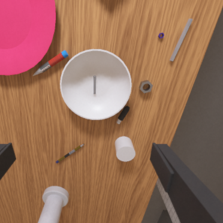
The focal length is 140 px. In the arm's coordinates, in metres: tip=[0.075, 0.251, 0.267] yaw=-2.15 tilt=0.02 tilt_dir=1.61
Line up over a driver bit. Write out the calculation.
Driver bit: at (94, 84)
Where the gripper would land: (95, 76)
Gap right in the image ≈ -0.002 m
Gap up in the image ≈ -0.018 m
Image right, in the arm's axes = (cos(yaw), sin(yaw)) = (cos(-2.15), sin(-2.15)) = (-0.547, -0.837)
Image up, in the arm's axes = (-sin(yaw), cos(yaw)) = (0.837, -0.547)
Move = gap right × image right + gap up × image up = -0.002 × (-0.547, -0.837) + (-0.018) × (0.837, -0.547) = (-0.014, 0.012) m
New position = tip + move = (0.075, 0.251) + (-0.014, 0.012) = (0.061, 0.263) m
Length of the move = √((-0.014)² + 0.012²) = 0.018 m
Lined up to begin with (within 0.02 m)? 0.018 < 0.02, so yes
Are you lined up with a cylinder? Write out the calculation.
Cylinder: at (124, 149)
Where the gripper would land: (95, 76)
Gap right in the image ≈ 0.073 m
Gap up in the image ≈ -0.174 m
Image right, in the arm's axes = (cos(yaw), sin(yaw)) = (cos(-2.15), sin(-2.15)) = (-0.547, -0.837)
Image up, in the arm's axes = (-sin(yaw), cos(yaw)) = (0.837, -0.547)
Move = gap right × image right + gap up × image up = 0.073 × (-0.547, -0.837) + (-0.174) × (0.837, -0.547) = (-0.186, 0.034) m
New position = tip + move = (0.075, 0.251) + (-0.186, 0.034) = (-0.111, 0.285) m
Length of the move = √((-0.186)² + 0.034²) = 0.189 m
Lined up (within 0.02 m)? 0.189 ≥ 0.02, so no
